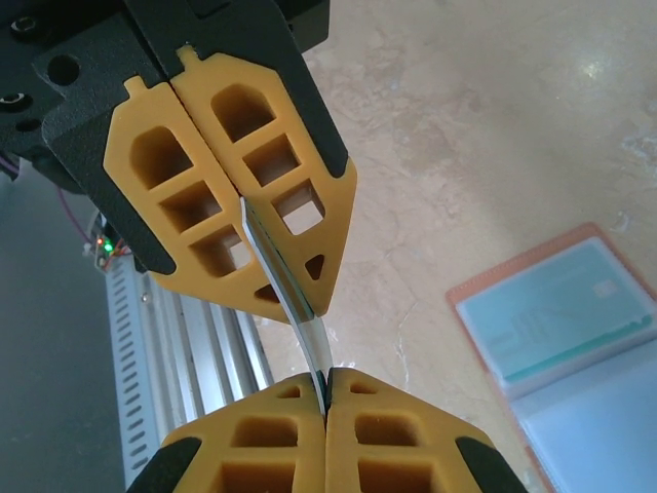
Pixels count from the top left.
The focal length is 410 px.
How far away from the viewer does the spot at pixel x=194, y=164 sit? (in cm)
8.2 centimeters
Looking at this photo, what's the depth of the spot at pixel x=580, y=297? (in cm)
24.0 centimeters
Now find how far the spot at pixel x=397, y=187 is from the spot at pixel x=71, y=476. (in cm)
38.8 centimeters
Measure how much further back the spot at pixel x=402, y=55 is relative to the spot at pixel x=592, y=269. (in cm)
14.4 centimeters
Is it more than 45 centimeters from the camera to the spot at pixel x=397, y=187?
No
How far is the spot at pixel x=478, y=173 from where the picture was taken? (in cm)
30.7 centimeters
Tell me the distance from the camera to the spot at pixel x=71, y=476. (in cm)
36.4 centimeters
Not the pixel distance, the real one: how far is the spot at pixel x=580, y=297 from the spot at pixel x=592, y=269? (in cm)
2.0 centimeters
